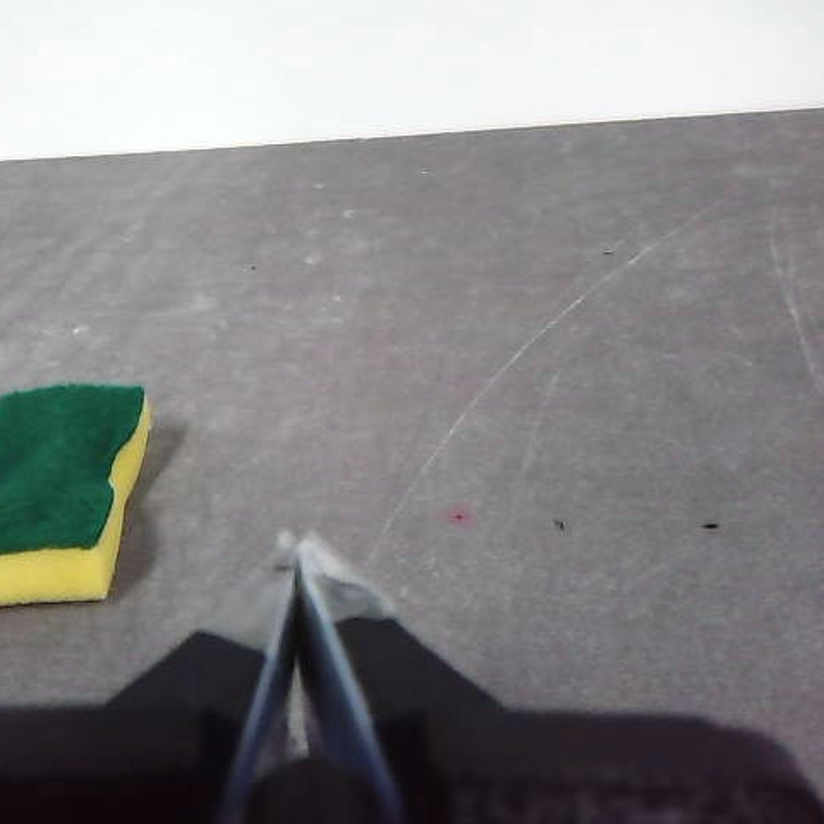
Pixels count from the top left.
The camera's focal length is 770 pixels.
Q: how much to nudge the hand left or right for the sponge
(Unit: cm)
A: left by 9.1 cm
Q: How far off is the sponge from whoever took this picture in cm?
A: 27.0 cm
